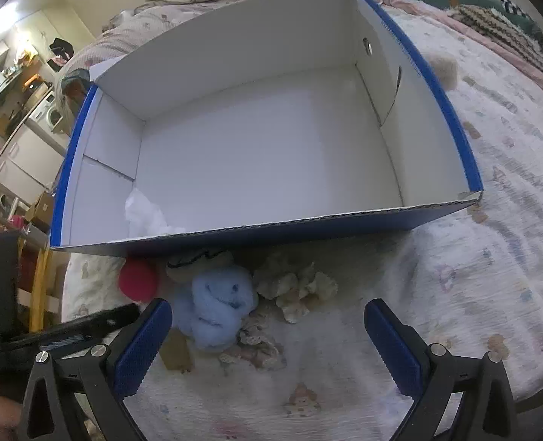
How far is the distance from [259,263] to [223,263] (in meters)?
0.046

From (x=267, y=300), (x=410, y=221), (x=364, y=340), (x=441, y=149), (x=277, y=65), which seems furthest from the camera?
(x=277, y=65)

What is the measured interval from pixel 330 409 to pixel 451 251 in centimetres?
16.7

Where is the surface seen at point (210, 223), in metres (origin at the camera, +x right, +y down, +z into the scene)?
(-0.063, 0.003, 0.237)

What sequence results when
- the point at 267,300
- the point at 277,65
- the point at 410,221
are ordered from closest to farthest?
the point at 410,221, the point at 267,300, the point at 277,65

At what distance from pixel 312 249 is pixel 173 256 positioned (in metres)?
0.121

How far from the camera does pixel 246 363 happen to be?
0.546 feet

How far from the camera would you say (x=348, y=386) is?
138 mm

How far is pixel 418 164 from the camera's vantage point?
0.147m

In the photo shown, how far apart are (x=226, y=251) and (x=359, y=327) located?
0.122 m

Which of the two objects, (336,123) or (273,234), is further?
(336,123)

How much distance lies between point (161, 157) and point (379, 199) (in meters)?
0.271

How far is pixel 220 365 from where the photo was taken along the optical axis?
0.169m

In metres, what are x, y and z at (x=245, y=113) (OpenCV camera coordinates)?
(-0.031, -0.130, 0.260)

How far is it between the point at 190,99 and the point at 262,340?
0.315m

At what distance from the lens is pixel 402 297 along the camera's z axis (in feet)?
0.522

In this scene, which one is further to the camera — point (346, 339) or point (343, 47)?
point (343, 47)

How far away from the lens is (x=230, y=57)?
0.741 ft

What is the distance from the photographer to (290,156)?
23.2cm

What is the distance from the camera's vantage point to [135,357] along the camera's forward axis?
0.064 meters

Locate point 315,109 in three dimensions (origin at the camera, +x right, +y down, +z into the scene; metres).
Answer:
(0.049, -0.126, 0.238)

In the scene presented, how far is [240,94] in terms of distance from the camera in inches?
10.64
